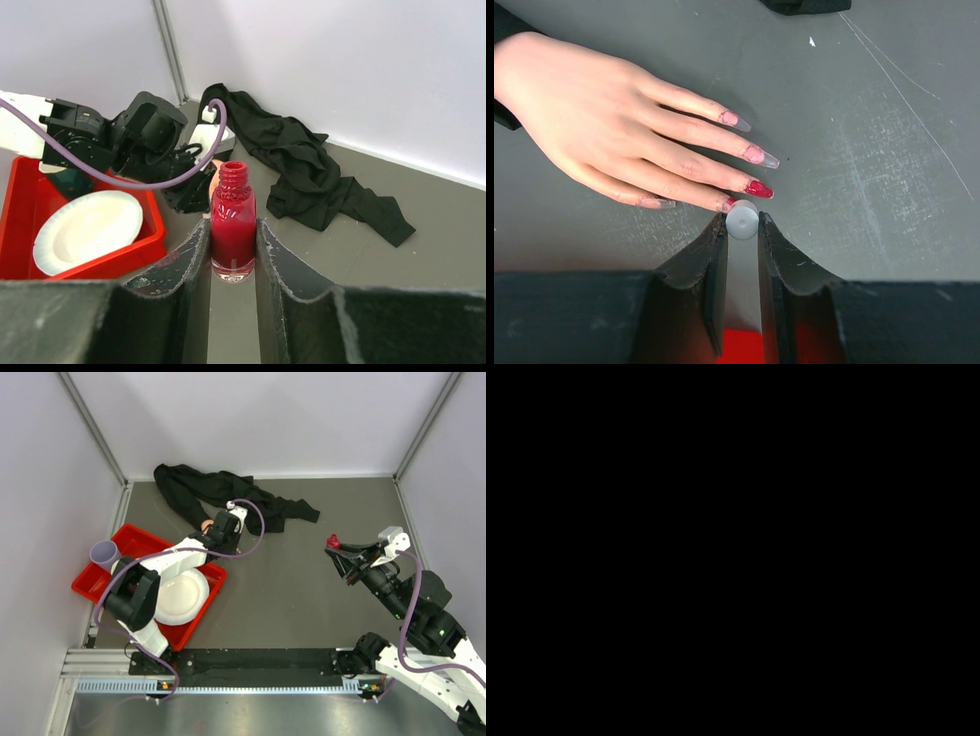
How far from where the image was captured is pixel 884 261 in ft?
0.692

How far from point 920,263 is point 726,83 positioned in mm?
186

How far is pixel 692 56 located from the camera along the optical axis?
0.199 meters

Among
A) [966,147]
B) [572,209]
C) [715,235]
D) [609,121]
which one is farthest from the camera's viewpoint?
[572,209]

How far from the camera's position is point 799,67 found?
0.195m

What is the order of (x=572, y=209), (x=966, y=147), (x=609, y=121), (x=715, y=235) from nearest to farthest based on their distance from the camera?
(x=715, y=235), (x=609, y=121), (x=966, y=147), (x=572, y=209)

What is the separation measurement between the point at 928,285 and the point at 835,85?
0.602 feet

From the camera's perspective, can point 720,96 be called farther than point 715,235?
Yes

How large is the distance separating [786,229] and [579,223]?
6.17 inches

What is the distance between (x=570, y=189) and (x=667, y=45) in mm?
127

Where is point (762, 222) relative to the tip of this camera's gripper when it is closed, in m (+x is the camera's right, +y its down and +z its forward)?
(0.008, -0.002, -0.025)

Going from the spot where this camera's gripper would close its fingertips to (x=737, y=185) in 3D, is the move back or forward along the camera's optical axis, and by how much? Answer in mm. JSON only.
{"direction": "forward", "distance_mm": 44}

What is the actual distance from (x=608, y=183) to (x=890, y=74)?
19.7 cm

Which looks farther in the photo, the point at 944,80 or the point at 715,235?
the point at 944,80

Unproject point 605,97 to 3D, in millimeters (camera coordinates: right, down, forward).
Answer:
(-78, -49, 170)

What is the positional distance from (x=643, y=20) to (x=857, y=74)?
147 millimetres

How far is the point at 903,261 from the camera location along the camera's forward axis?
0.210 m

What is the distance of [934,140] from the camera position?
19.5cm

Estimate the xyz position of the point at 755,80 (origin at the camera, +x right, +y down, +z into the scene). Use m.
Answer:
(0.009, -0.068, 0.199)

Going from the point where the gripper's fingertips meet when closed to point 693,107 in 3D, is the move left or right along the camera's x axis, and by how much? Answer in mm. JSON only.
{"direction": "left", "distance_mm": 29}

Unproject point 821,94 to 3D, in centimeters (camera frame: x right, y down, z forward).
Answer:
(5.3, -5.9, 19.7)

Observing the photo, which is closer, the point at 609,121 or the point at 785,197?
the point at 609,121

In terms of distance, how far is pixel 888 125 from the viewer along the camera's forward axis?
19.7cm

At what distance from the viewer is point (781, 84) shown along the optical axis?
0.648 ft

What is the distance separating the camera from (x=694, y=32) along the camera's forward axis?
19.7 cm

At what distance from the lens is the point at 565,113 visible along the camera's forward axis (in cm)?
17.1

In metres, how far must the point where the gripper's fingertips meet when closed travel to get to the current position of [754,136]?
0.075
